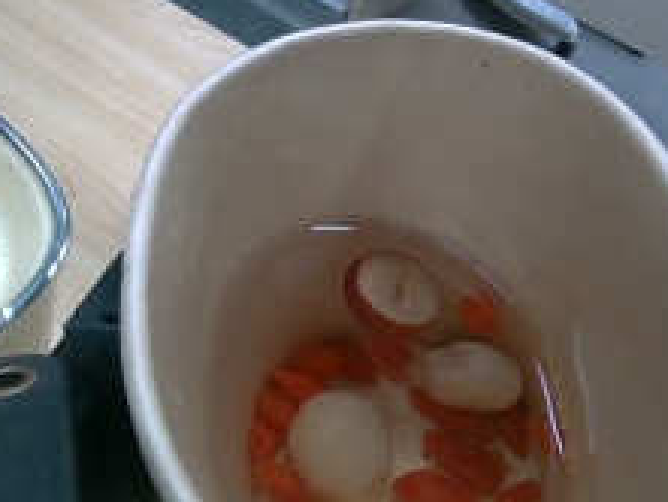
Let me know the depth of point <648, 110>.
1.782 meters
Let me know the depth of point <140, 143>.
0.382 meters
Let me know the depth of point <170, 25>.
0.466 meters
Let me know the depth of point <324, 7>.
1.617 meters
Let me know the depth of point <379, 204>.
0.127 meters
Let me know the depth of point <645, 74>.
1.917 meters
